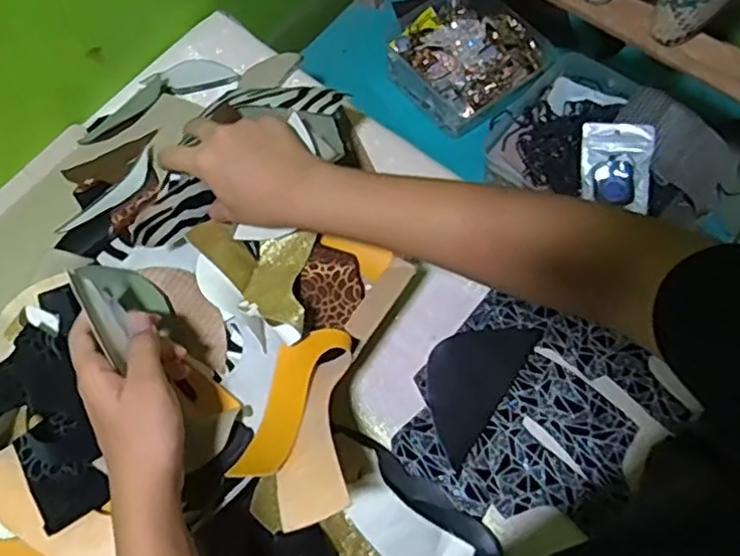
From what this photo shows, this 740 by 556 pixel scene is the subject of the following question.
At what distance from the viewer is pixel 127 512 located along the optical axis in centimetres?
35.1

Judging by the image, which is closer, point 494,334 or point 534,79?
point 494,334

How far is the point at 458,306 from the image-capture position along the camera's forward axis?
2.036 feet

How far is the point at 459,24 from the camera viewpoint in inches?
30.82

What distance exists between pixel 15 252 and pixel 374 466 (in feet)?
1.147

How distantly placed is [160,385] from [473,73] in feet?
1.855

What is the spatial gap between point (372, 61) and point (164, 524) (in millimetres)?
670

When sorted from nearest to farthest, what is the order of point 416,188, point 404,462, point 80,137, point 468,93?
point 416,188
point 404,462
point 80,137
point 468,93

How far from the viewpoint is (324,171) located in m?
0.434

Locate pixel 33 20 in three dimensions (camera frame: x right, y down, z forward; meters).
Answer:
(-0.291, -0.223, 0.519)

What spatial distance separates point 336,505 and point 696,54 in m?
0.476

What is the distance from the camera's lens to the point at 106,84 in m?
0.638

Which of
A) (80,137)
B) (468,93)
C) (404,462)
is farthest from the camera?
(468,93)

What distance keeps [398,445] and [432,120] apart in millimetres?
419

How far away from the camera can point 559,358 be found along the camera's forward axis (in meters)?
0.604

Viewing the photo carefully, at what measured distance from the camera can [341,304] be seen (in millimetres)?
512

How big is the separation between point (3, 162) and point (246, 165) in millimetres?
305

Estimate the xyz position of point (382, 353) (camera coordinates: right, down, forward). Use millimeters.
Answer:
(9, 66, 603)

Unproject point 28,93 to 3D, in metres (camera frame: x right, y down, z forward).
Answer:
(-0.316, -0.171, 0.560)

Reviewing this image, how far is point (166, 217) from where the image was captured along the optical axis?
0.454m

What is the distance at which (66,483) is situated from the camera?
1.421 ft

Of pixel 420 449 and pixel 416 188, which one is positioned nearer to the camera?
pixel 416 188

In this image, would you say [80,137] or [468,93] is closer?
[80,137]
